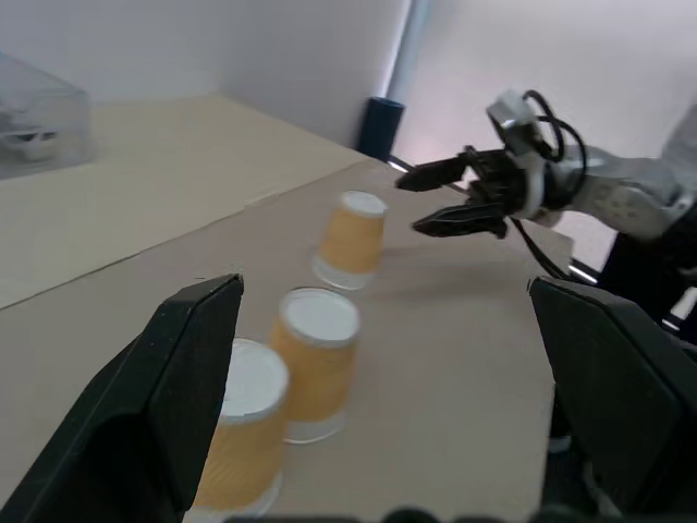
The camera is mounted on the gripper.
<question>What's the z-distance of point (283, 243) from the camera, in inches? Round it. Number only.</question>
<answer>19</answer>
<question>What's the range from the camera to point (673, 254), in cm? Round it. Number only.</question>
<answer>42</answer>
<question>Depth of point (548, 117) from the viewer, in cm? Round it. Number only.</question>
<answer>39</answer>
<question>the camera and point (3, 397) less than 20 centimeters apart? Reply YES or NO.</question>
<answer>NO</answer>
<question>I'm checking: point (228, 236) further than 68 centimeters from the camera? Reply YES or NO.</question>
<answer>NO</answer>
